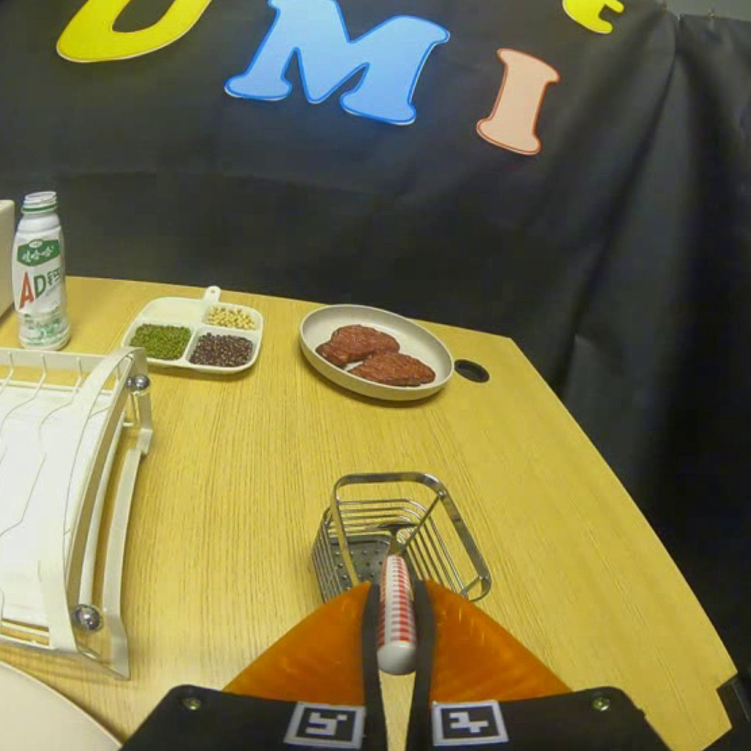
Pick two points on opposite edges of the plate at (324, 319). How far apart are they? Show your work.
Real span ≈ 20.8 cm
Edge pixels: (300, 328), (450, 378)
Span in the image = √((450 − 300)² + (378 − 328)²) = 158 px
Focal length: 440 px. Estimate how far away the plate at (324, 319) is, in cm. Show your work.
Depth = focal length × real span / span in the image = 440 × 20.8 / 158 = 57.9 cm
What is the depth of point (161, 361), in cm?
41.8
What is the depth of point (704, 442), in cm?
79.5
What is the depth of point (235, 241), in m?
0.707
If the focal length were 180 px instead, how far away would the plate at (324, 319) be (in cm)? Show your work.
Depth = focal length × real span / span in the image = 180 × 20.8 / 158 = 23.7 cm
